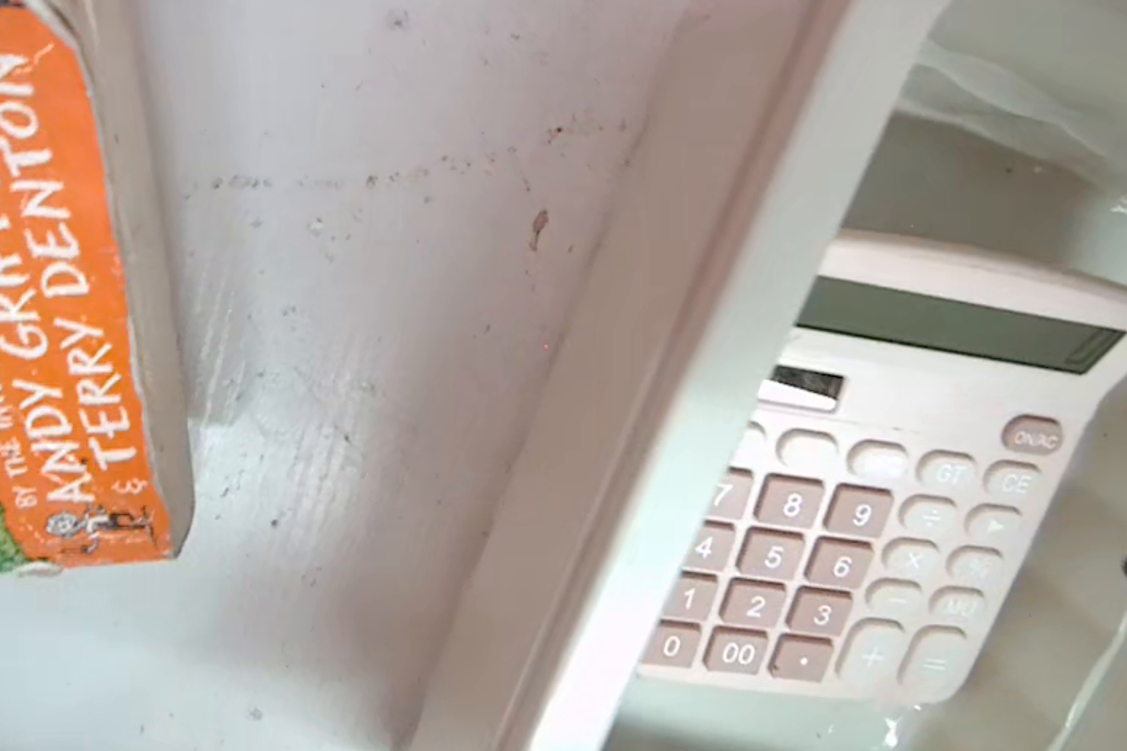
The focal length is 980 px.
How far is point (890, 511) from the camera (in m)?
0.276
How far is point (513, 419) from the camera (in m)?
0.283
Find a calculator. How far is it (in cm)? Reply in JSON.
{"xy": [944, 379], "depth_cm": 26.0}
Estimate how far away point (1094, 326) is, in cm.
25.2
